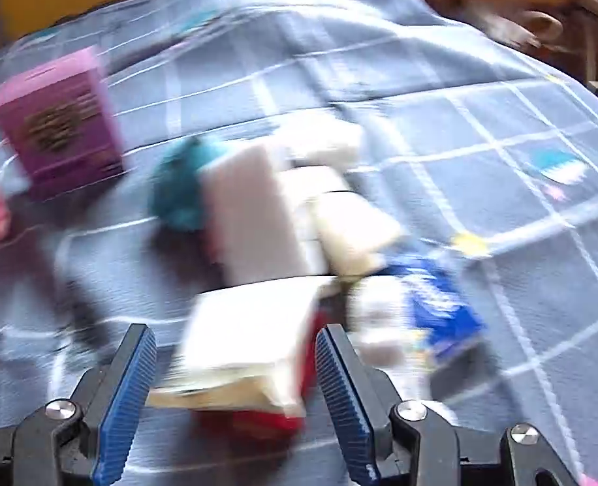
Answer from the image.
[request] I need to know: is the surface at (x=330, y=212) nearer the camera than the surface at (x=264, y=434) is?
1. No
2. Yes
[reply] 1
[request] I need to know: is the surface at (x=443, y=337) nearer the camera than the surface at (x=365, y=470) is?
1. Yes
2. No
[reply] 2
[request] I need to know: is the surface at (x=493, y=92) nearer the camera than the surface at (x=293, y=294) is?
1. Yes
2. No
[reply] 2
[request] I'd like the distance from the camera to the surface at (x=113, y=273).
1. 27.7 cm
2. 58.8 cm
[reply] 1
